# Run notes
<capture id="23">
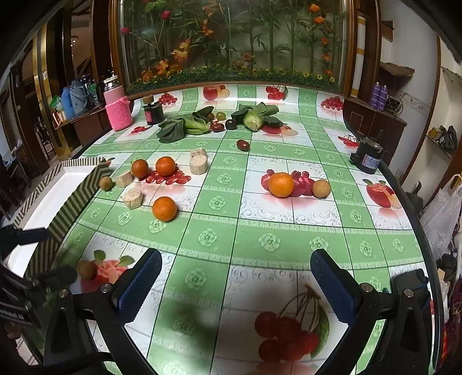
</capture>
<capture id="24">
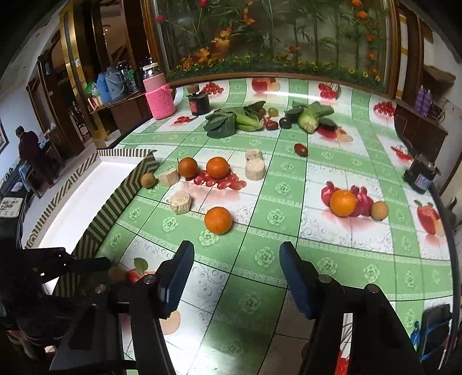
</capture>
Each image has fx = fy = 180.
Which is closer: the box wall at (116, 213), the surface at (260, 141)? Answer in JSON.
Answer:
{"result": "box wall at (116, 213)"}
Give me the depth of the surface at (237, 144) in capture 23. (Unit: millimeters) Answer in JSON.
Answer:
{"result_mm": 318}
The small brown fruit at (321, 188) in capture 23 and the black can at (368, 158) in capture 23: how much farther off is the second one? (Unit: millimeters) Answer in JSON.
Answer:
{"result_mm": 41}
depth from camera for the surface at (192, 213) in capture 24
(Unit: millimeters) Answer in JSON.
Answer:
{"result_mm": 223}
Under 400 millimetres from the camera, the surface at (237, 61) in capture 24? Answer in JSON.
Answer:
{"result": false}
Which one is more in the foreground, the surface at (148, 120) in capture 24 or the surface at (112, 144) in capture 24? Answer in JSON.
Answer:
{"result": "surface at (112, 144) in capture 24"}
